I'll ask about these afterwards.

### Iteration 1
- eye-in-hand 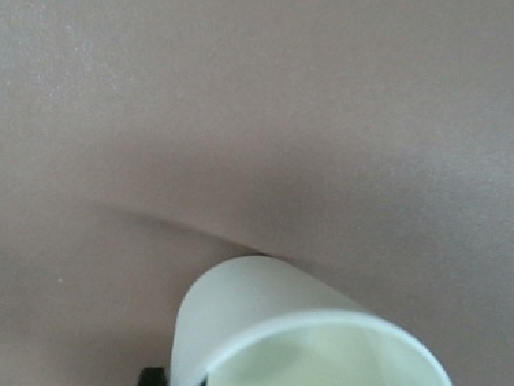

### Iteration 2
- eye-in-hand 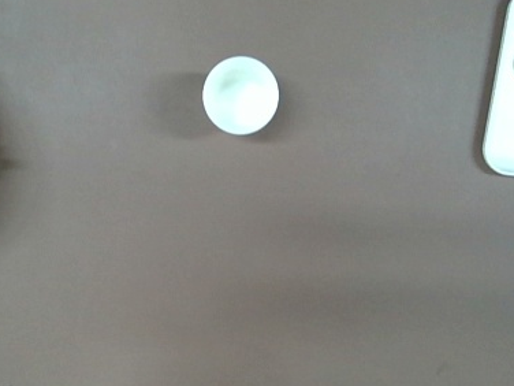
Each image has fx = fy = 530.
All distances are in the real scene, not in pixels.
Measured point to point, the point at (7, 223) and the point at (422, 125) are five hundred nine millimetres apart.
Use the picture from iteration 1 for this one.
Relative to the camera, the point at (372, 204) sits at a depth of two hundred thirteen millimetres.
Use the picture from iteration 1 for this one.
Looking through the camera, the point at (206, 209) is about two hundred three millimetres away.
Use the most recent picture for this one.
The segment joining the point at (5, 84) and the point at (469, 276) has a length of six hundred five millimetres.
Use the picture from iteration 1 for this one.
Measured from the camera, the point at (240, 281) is one hundred eighty millimetres away.
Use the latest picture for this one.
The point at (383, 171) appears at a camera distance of six hundred fifty-six millimetres.
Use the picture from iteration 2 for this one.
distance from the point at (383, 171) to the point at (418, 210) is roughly sixty-four millimetres
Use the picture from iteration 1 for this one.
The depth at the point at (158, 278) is two hundred three millimetres.
